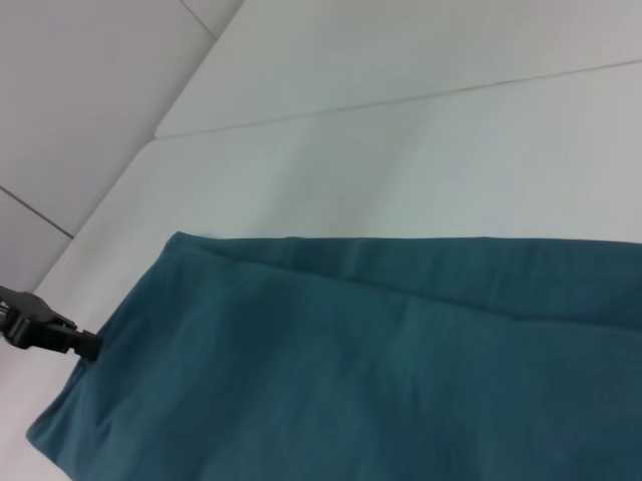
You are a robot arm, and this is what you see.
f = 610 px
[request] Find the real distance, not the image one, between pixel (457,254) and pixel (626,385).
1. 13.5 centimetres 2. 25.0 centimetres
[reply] 1
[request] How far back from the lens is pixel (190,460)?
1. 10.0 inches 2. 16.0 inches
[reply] 2
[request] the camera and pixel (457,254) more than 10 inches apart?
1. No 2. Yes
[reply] 2
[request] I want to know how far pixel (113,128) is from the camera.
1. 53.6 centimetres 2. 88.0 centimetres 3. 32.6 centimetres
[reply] 2
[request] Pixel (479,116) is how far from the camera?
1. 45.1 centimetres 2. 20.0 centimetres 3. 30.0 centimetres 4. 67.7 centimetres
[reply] 1
